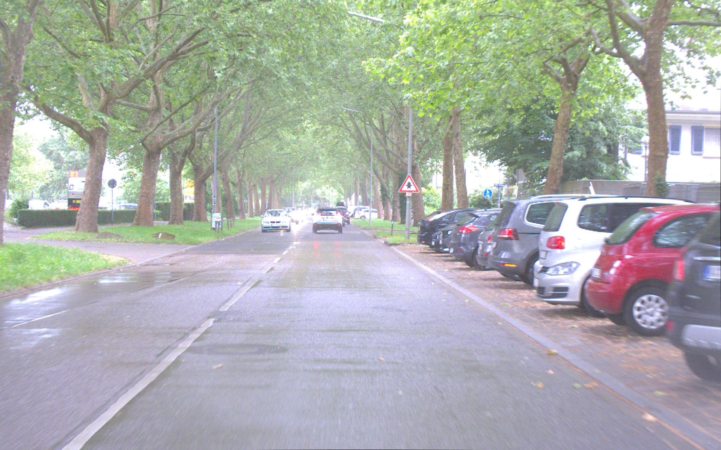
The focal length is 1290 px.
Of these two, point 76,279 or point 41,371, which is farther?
point 76,279

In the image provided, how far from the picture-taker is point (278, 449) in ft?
27.5

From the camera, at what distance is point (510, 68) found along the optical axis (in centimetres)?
3485

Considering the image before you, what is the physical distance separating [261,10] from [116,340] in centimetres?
3188

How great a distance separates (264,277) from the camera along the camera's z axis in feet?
94.6

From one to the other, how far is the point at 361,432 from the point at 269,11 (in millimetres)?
38915

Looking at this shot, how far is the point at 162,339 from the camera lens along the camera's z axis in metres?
15.5

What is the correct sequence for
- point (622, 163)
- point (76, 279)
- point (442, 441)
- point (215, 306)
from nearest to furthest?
point (442, 441)
point (215, 306)
point (76, 279)
point (622, 163)

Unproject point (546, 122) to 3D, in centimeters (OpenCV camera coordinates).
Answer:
(920, -474, 6278)

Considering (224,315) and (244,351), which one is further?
(224,315)

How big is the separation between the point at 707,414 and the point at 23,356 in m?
7.50

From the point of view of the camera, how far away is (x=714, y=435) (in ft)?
28.8

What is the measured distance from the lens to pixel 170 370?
12299 millimetres

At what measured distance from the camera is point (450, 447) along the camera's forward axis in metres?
8.46

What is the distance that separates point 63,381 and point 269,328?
5.21 metres

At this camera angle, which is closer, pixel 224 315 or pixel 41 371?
pixel 41 371

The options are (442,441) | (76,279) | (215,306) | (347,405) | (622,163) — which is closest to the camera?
(442,441)

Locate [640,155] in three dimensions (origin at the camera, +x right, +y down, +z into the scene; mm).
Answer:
(14411, -3296, 65592)

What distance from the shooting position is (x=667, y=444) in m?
8.49

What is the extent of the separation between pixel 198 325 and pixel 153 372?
15.3 ft

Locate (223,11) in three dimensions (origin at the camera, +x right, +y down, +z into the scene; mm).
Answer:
(-4558, -7048, 43717)

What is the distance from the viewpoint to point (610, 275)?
15392 mm

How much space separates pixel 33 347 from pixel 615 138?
163ft
